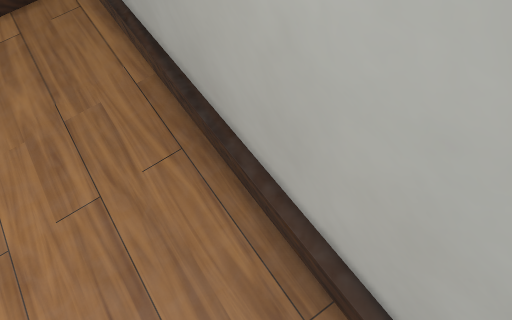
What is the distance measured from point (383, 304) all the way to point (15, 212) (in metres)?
0.90

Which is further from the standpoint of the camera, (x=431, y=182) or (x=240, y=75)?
(x=240, y=75)

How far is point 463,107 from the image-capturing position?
254 mm

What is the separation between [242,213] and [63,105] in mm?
686

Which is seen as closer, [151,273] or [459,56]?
[459,56]

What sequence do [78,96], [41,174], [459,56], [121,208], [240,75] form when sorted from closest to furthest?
1. [459,56]
2. [240,75]
3. [121,208]
4. [41,174]
5. [78,96]

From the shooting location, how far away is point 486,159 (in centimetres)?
26.1

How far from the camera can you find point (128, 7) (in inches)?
47.02

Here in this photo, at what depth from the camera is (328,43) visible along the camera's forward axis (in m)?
0.35

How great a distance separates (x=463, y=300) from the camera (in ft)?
1.29

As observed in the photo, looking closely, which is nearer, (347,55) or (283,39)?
(347,55)

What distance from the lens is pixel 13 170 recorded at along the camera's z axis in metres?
1.03

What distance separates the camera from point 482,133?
25.2cm

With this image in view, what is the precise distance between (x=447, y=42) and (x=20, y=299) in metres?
0.95

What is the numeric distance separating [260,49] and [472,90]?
301mm

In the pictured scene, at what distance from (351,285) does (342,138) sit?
0.35 m

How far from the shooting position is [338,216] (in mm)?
580

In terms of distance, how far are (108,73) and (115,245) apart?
601 millimetres

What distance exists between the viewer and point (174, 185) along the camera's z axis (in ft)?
3.09

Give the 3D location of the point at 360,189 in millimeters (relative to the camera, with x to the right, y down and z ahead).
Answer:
(130, 37, 460)

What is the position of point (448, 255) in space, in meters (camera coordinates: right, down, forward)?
(0.192, 0.095, 0.370)

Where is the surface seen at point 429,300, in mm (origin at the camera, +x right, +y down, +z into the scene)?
(217, 175, 463)

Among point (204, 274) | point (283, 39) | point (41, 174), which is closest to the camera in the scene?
point (283, 39)
